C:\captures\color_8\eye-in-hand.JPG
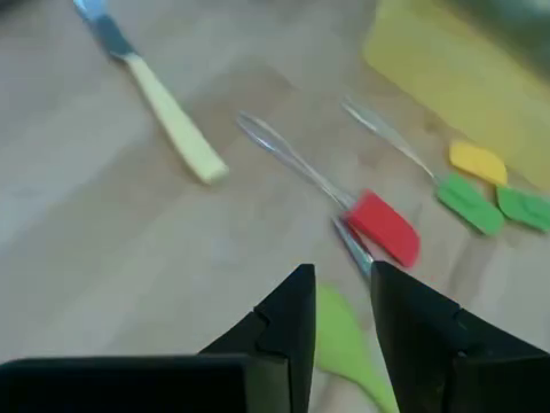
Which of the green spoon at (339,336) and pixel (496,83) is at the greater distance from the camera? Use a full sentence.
Seen from the camera, of the green spoon at (339,336) and pixel (496,83) the further one is pixel (496,83).
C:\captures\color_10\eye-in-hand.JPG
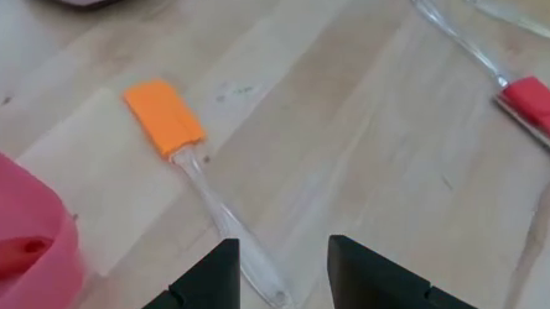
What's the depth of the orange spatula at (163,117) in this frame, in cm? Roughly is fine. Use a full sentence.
The orange spatula at (163,117) is at a depth of 27 centimetres.
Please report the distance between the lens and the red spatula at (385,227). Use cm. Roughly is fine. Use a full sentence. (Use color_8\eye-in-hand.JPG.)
As far as I can tell, the red spatula at (385,227) is 27 centimetres from the camera.
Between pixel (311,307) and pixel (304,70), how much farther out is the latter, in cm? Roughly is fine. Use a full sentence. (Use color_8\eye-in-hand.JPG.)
Measured from the camera, pixel (304,70) sits behind pixel (311,307) by 24 centimetres.
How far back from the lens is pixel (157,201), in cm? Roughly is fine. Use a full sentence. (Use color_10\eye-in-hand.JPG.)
Along the camera's viewing axis, pixel (157,201) is 24 centimetres out.
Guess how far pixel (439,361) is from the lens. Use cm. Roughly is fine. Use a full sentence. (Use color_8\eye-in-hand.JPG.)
The camera sees pixel (439,361) at a depth of 6 centimetres.
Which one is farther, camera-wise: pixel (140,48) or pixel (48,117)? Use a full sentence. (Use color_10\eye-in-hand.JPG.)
When pixel (140,48) and pixel (48,117) are compared by camera distance, the farther is pixel (140,48).
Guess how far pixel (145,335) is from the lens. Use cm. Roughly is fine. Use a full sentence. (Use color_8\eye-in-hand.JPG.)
The distance between the lens and pixel (145,335) is 21 centimetres.
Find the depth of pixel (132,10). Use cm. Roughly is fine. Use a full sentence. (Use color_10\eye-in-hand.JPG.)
The z-distance from the camera to pixel (132,10) is 32 centimetres.
